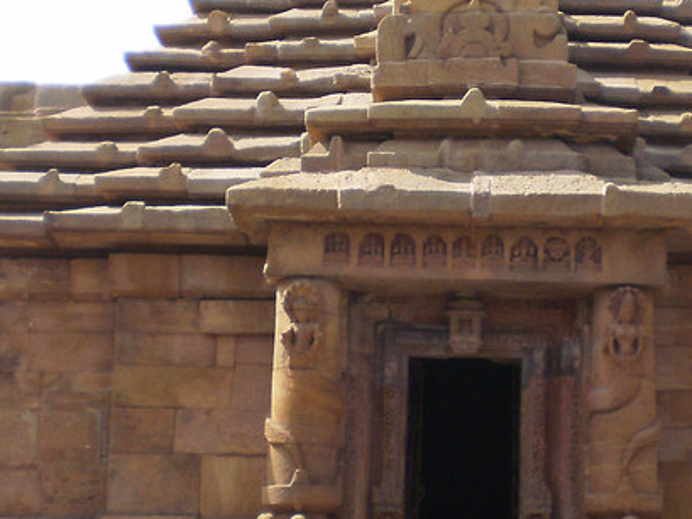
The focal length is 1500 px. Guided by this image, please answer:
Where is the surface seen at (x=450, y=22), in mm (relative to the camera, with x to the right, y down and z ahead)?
(890, -2009, 12668)

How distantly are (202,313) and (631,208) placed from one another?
401 centimetres

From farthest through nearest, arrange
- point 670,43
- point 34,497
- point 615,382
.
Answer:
1. point 670,43
2. point 34,497
3. point 615,382

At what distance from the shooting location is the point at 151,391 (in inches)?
508

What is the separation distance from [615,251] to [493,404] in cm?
526

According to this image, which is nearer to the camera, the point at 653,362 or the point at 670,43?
the point at 653,362

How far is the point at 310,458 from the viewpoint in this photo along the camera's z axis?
1120 cm

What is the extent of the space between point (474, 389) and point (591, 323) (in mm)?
4918

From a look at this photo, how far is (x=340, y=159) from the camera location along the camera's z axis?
1226cm

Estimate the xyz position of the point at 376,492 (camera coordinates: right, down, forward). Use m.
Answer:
(0.25, 1.85, 11.91)

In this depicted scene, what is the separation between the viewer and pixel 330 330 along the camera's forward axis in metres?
11.4

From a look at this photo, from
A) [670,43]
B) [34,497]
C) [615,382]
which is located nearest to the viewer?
[615,382]

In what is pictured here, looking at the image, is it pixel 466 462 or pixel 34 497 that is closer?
pixel 34 497

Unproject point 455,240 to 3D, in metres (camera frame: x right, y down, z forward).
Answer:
(0.84, -0.14, 11.43)

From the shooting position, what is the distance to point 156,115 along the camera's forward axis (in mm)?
14851

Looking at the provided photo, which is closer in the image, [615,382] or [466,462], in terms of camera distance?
[615,382]

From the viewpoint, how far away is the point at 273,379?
38.3 ft

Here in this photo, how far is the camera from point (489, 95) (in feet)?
40.5

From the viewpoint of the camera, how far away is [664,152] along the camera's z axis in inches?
543

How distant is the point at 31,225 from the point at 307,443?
3.65 m

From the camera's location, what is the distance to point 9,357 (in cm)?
1346

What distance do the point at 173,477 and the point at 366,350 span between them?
6.73ft

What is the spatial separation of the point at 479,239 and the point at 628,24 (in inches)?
195
